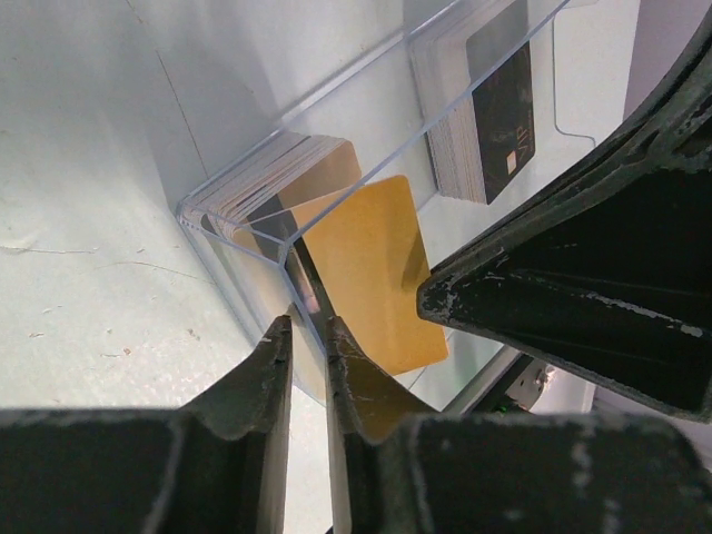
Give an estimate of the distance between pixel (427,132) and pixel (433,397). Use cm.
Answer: 19.3 cm
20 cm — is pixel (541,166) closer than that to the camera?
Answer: no
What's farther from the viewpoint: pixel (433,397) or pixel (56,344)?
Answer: pixel (433,397)
